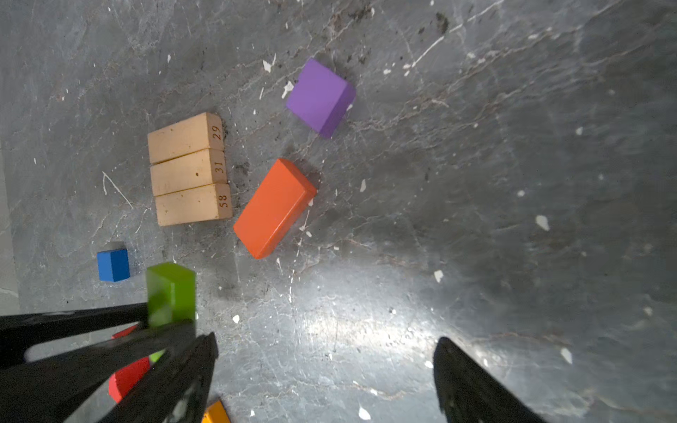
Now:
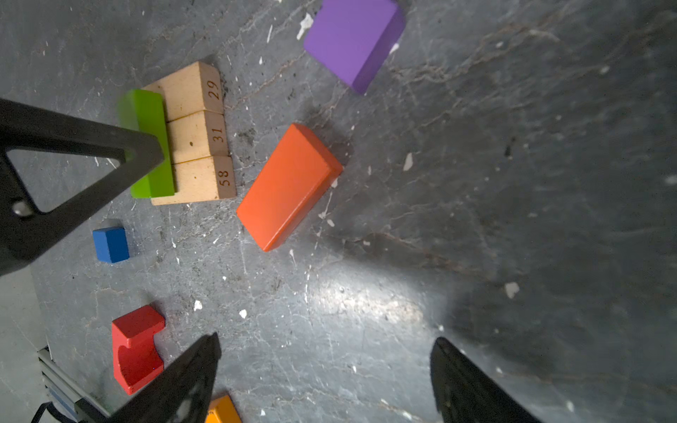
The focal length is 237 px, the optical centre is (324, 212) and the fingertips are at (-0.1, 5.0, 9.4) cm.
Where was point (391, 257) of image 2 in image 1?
[354, 258]
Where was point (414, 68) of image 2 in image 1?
[363, 121]
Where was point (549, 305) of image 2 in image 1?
[462, 285]
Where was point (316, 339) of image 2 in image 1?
[299, 334]
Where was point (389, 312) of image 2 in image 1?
[356, 303]
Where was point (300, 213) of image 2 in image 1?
[285, 226]
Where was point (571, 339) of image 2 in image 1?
[479, 309]
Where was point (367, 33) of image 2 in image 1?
[328, 98]
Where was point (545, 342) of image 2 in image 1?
[464, 314]
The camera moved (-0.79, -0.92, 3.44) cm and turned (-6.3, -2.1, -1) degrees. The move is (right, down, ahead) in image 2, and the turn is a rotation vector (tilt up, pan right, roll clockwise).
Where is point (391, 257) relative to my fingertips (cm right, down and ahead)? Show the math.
In image 1: (354, 258)
Lens distortion: small
With the camera's turn undone = (354, 258) rotated by (6.3, 2.1, 1) degrees = (362, 232)
Parallax in x = 362 - 391 = -29 px
Pixels from centre = 362 - 324 = 38 px
Depth = (focal length * move right - pixels from centre * move ahead) / parallax = (237 * (-0.79) - 38 * 3.44) / (-29) = (-187.23 - 130.72) / (-29) = -317.95 / (-29) = 11.0 cm
Right of the camera = (x - centre x) * depth / focal length = (391 - 324) * 11.0 / 237 = 3.1 cm
Down from the camera = (y - centre y) * depth / focal length = (257 - 212) * 11.0 / 237 = 2.1 cm
Offset = (right, down, depth) - fingertips = (3.1, 2.1, 11.0) - (-0.1, 5.0, 9.4) = (3.2, -2.9, 1.6) cm
Between the fingers? no
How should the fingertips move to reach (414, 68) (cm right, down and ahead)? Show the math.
In image 1: (363, 121)
Lens distortion: small
With the camera's turn undone = (363, 121) rotated by (6.3, 2.1, 1) degrees = (376, 90)
Parallax in x = 376 - 414 = -38 px
Pixels from centre = 376 - 324 = 52 px
Depth = (focal length * move right - pixels from centre * move ahead) / parallax = (237 * (-0.79) - 52 * 3.44) / (-38) = (-187.23 - 178.88) / (-38) = -366.11 / (-38) = 9.6 cm
Right of the camera ~ 3.7 cm
Down from the camera ~ -5.5 cm
Offset = (right, down, depth) - fingertips = (3.7, -5.5, 9.6) - (-0.1, 5.0, 9.4) = (3.8, -10.5, 0.2) cm
Between the fingers? no
